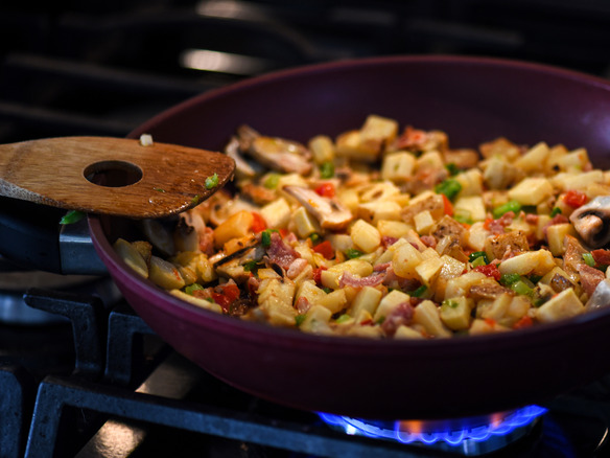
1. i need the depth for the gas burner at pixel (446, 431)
Roughly 442 mm
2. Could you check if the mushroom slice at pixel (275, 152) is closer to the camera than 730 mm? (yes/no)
Yes
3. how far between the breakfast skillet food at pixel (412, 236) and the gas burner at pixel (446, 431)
Roughly 95 mm
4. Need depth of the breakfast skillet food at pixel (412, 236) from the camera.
Roughly 497 mm
